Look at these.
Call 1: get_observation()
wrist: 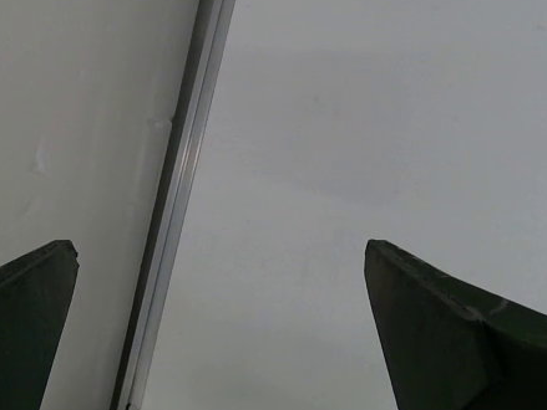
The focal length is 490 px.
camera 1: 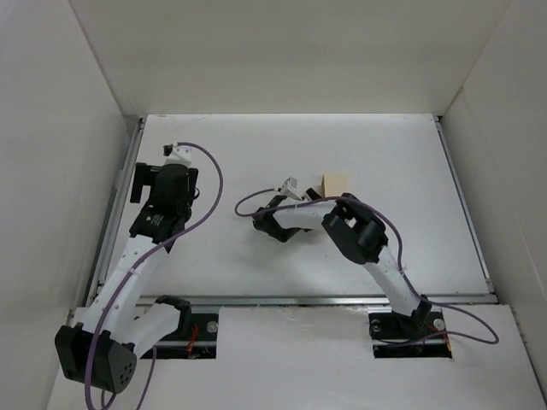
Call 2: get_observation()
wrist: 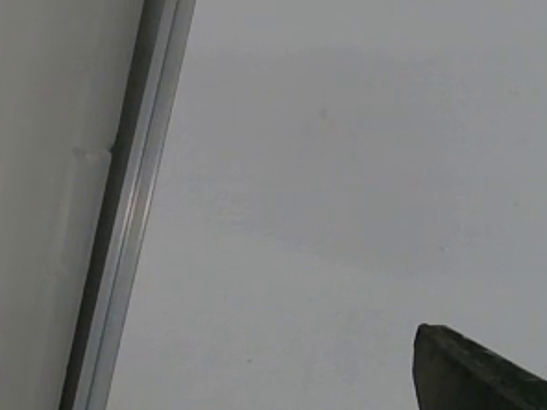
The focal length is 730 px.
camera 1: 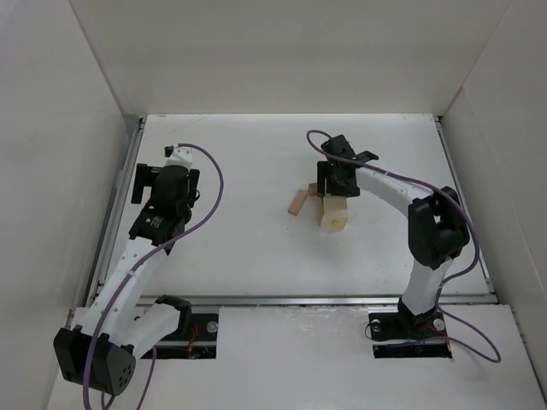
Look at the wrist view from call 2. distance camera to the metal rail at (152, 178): 45.2cm
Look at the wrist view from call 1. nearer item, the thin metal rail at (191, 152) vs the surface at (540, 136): The surface at (540, 136)
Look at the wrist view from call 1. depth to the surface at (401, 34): 36.9cm
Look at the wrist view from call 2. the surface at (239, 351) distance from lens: 38.7cm
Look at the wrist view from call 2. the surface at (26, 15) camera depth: 45.0cm
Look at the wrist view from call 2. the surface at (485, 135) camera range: 35.9cm
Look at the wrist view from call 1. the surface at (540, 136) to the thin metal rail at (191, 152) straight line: 28.1cm
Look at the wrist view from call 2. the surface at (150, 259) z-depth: 42.8cm
